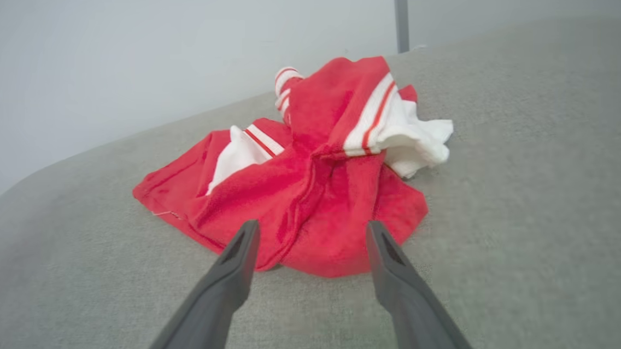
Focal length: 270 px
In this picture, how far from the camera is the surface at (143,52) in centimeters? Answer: 58.0 centimetres
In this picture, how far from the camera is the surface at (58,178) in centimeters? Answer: 42.4 centimetres
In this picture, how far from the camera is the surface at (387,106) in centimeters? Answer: 19.4 centimetres
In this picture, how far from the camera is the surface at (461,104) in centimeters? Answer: 25.2 centimetres
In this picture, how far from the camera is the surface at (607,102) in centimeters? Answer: 20.8 centimetres
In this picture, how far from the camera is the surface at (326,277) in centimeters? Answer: 16.0 centimetres
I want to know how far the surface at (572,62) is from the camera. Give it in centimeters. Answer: 25.9 centimetres
